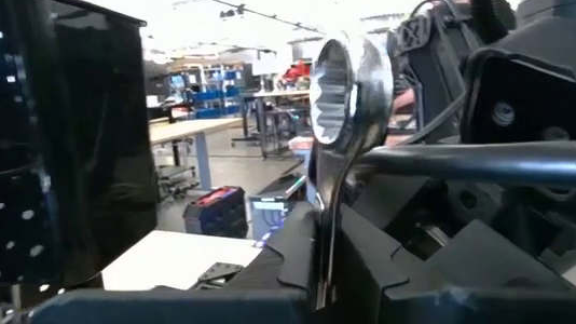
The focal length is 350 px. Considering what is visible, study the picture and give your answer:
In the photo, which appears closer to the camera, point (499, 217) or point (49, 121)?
point (499, 217)

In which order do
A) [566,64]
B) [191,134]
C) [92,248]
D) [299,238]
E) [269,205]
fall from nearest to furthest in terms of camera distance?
[299,238] < [566,64] < [92,248] < [269,205] < [191,134]

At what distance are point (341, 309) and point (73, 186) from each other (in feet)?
0.53

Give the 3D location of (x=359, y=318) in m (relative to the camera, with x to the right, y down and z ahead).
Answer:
(0.015, 0.032, 0.072)

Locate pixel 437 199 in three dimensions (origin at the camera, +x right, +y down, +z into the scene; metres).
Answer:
(0.058, 0.014, 0.133)

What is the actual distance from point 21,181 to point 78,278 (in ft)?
0.19

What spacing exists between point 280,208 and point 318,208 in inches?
73.96

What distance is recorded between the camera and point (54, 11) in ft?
0.54

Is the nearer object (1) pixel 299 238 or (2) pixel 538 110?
(1) pixel 299 238

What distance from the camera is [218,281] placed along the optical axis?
60.5cm

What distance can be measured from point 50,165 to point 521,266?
7.93 inches

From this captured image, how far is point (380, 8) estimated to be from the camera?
5177 millimetres

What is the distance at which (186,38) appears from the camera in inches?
205.83

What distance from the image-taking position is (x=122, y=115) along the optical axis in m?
0.22

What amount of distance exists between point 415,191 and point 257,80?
17.947ft

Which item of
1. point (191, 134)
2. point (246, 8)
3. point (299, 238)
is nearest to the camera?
point (299, 238)

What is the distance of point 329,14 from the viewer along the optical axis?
206.29 inches

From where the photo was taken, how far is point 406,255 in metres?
0.07

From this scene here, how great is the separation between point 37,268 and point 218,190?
2515mm

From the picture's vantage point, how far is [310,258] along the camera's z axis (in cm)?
7.0

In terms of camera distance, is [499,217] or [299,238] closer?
[299,238]

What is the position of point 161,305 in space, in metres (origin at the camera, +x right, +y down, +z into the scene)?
(-0.013, 0.014, 0.035)

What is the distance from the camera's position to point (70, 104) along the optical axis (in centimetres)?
17.9
